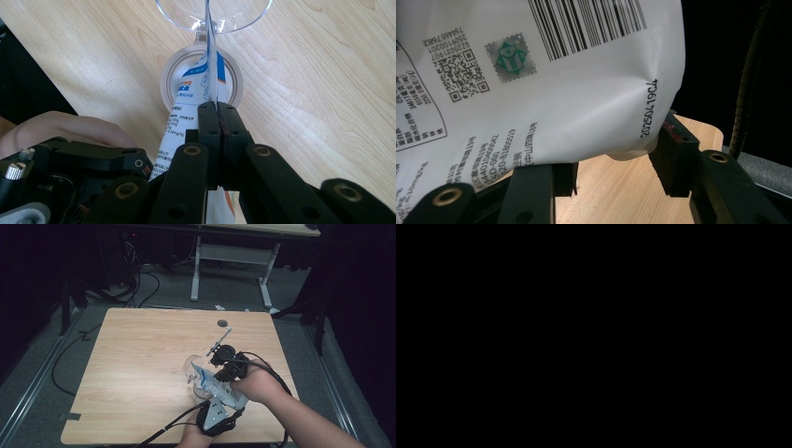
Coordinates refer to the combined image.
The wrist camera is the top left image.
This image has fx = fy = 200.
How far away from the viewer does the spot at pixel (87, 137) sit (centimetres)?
16.7 centimetres, roughly.
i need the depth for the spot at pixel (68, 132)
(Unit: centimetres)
Roughly 16.4 centimetres from the viewpoint.
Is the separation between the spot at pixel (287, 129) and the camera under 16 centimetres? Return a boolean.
False
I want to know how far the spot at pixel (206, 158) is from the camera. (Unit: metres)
About 0.069 metres from the camera.
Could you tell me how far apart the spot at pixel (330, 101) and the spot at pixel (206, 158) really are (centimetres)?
Best guess: 29.2 centimetres.
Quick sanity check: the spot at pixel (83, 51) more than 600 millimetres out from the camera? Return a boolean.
False
